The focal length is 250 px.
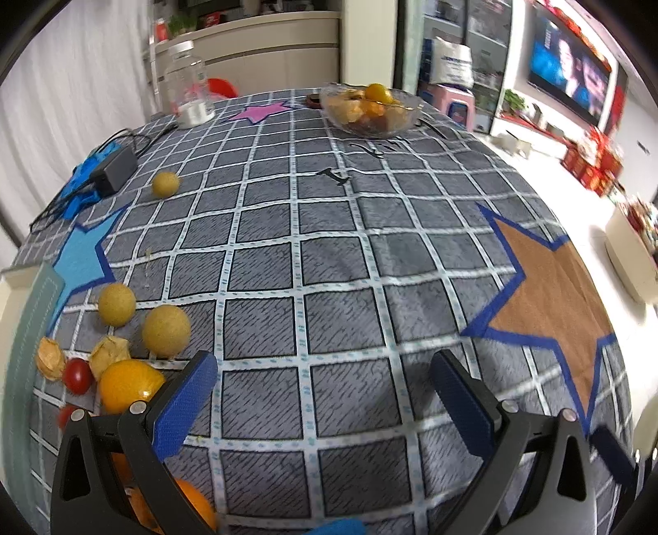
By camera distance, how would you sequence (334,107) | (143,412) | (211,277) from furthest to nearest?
(334,107) > (211,277) > (143,412)

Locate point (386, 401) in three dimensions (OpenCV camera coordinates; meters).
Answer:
(0.028, 0.053, 0.101)

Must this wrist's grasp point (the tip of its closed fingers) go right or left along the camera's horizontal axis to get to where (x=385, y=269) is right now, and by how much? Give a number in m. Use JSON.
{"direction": "right", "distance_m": 0.036}

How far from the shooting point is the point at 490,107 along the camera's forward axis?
1.37 m

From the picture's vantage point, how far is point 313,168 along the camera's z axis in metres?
0.21

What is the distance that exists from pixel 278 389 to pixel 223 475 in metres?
0.05

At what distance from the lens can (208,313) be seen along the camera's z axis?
0.13 metres

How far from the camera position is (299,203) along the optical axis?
7.10 inches

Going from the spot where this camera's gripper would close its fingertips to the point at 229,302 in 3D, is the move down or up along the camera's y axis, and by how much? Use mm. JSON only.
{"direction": "up", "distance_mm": 23}

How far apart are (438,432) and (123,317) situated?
0.588ft

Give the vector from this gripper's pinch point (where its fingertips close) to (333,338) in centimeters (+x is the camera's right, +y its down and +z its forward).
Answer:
(0.5, -0.7, -1.1)

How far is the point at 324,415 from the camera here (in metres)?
0.10

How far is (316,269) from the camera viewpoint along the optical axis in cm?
14.4

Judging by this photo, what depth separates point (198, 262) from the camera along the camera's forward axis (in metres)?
0.15

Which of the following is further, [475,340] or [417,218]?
[417,218]

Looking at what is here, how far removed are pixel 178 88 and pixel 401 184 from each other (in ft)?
1.24

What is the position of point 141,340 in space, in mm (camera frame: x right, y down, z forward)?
(-107, 35, 119)

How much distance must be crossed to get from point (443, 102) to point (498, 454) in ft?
5.56

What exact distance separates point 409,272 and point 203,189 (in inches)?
7.33

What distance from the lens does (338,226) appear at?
0.16 meters

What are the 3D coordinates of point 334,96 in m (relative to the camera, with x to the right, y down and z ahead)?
(0.014, -0.222, 0.245)

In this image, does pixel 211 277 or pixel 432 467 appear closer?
pixel 432 467

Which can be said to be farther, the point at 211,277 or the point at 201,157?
the point at 201,157

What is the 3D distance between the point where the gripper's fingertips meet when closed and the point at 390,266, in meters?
0.06

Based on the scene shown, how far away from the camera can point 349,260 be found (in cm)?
14.7

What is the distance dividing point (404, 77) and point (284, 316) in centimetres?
152.0

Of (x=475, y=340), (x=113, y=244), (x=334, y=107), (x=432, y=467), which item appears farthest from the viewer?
(x=334, y=107)
